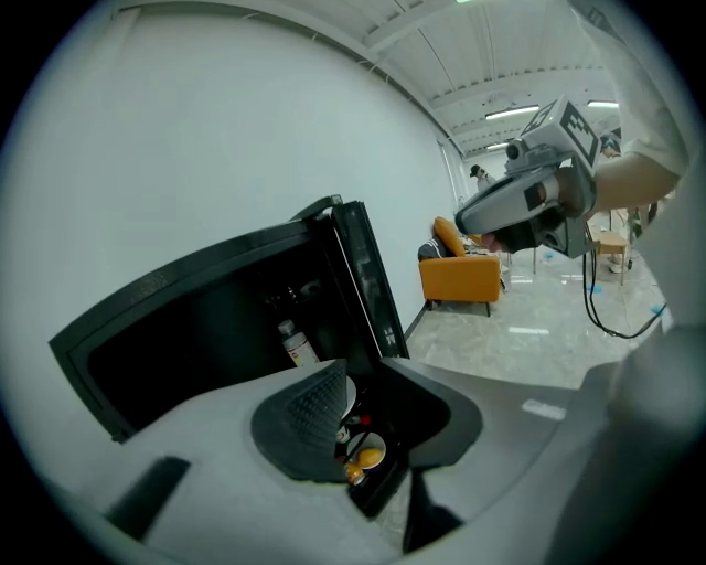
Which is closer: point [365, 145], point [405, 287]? Point [365, 145].
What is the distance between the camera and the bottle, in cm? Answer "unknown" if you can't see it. 39.2 cm.
